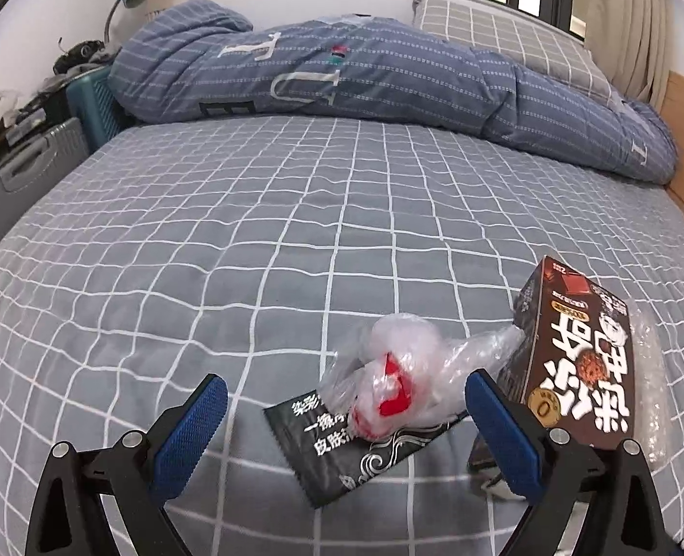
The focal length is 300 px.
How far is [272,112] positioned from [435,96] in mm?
367

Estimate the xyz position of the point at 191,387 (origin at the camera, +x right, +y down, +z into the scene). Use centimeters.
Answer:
(-9.0, 6.4, 15.3)

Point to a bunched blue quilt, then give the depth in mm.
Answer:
[372,78], 508 mm

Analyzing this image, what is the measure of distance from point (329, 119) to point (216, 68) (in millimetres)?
312

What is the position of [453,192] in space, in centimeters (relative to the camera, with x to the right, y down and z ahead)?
(14.5, -11.4, 36.2)

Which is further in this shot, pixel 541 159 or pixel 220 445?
pixel 541 159

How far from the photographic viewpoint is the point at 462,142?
1.767ft

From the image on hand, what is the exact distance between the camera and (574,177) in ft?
1.64

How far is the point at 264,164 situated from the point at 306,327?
29.9 cm

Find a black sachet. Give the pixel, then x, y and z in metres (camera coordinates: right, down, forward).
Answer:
[357,447], at (0.008, 0.087, 0.136)

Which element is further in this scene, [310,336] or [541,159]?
[541,159]

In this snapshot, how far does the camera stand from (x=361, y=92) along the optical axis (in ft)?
1.75

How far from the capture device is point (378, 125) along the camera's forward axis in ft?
1.87

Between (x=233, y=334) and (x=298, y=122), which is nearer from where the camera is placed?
(x=233, y=334)

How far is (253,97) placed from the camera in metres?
0.57

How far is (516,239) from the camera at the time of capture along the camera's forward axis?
283 millimetres

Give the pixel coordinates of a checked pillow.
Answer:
(508, 40)

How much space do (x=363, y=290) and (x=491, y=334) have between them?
10.3 cm

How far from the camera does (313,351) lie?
17.7cm

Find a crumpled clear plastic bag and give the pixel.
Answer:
(406, 365)

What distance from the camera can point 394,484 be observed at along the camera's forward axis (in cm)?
12.6
